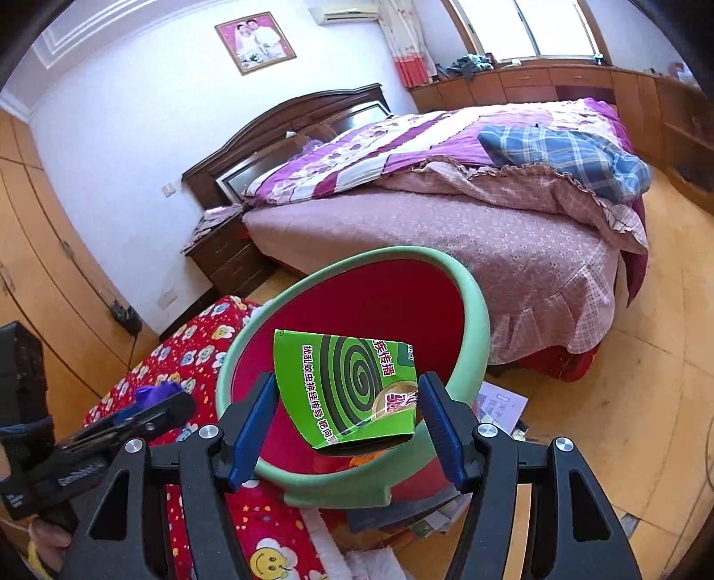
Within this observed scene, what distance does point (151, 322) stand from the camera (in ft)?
5.695

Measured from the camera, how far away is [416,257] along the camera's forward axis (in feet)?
0.830

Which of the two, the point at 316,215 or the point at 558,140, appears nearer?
the point at 558,140

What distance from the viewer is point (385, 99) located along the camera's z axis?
7.483ft

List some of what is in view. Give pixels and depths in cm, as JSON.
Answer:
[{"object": "green mosquito-coil box", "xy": [348, 388], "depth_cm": 11.2}]

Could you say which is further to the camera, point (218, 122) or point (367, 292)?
point (218, 122)

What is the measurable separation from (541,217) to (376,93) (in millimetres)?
2704

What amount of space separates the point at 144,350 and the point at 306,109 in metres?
2.240

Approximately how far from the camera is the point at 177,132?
56.68 inches

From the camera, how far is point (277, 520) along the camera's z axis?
15.0cm

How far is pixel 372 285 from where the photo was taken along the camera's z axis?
310 millimetres

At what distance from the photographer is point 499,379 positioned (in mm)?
674

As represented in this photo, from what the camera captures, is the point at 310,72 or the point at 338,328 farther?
the point at 310,72

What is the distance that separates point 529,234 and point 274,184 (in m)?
1.506

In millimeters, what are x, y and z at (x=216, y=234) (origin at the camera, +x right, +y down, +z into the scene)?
(-869, -456, 1596)

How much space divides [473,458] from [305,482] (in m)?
0.116

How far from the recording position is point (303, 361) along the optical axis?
0.373 feet

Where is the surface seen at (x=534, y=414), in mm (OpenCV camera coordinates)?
(474, 283, 557)
